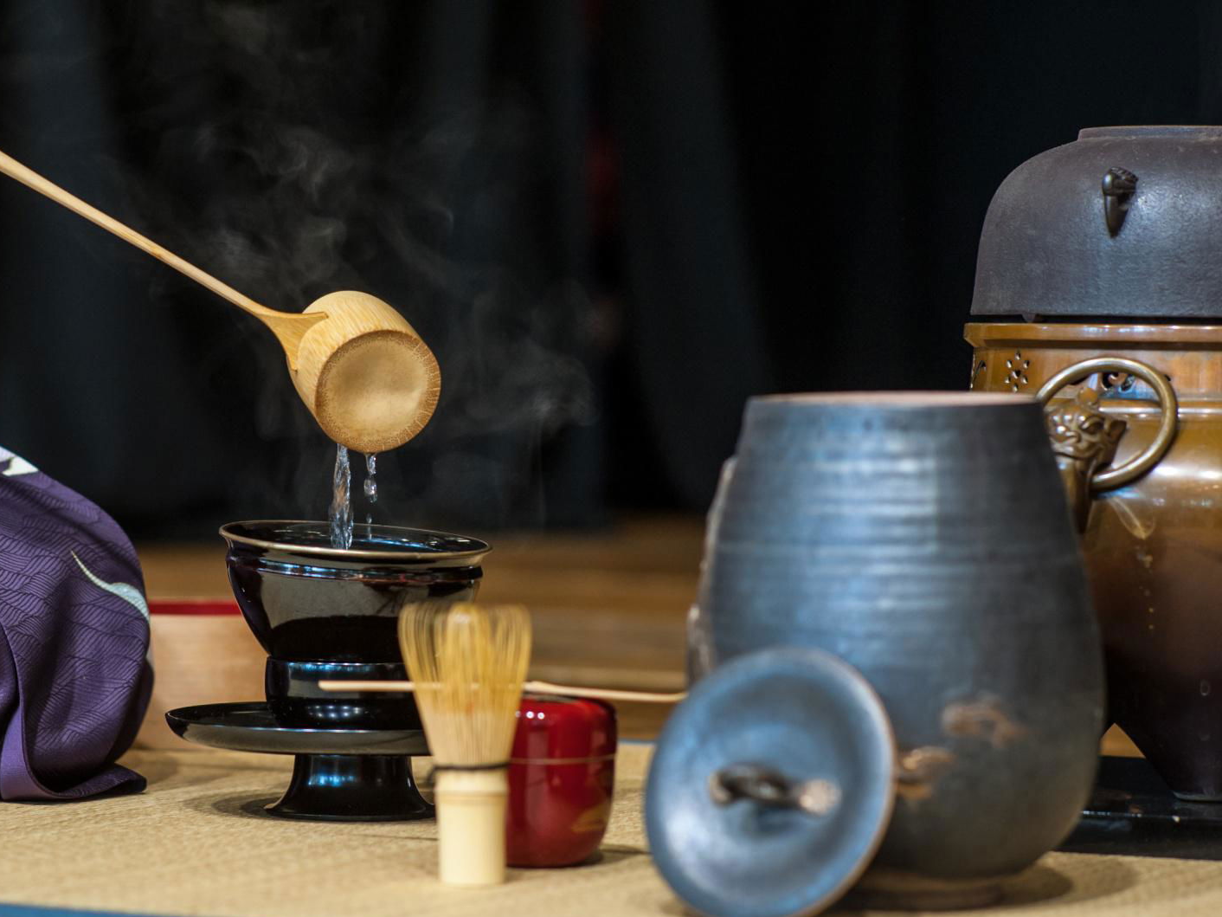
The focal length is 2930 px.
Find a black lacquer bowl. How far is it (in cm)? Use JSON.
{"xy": [333, 644], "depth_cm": 133.9}
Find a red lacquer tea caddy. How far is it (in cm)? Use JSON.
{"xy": [559, 781], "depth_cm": 121.5}
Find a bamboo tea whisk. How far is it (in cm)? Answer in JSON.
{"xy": [468, 726], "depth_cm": 115.3}
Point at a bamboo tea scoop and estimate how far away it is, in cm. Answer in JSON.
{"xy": [530, 686], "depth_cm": 122.8}
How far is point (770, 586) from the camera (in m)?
1.120
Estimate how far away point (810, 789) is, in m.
1.080
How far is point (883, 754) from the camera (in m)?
1.067
